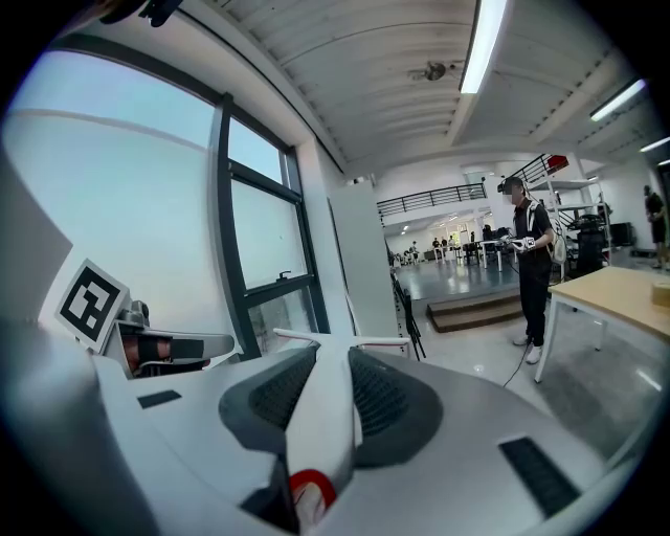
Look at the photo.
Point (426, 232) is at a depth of 4.06 m.
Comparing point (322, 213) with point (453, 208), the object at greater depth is point (453, 208).
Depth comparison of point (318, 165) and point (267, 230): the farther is point (318, 165).
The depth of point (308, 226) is 1.58 m.
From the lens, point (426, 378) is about 0.06 m away.
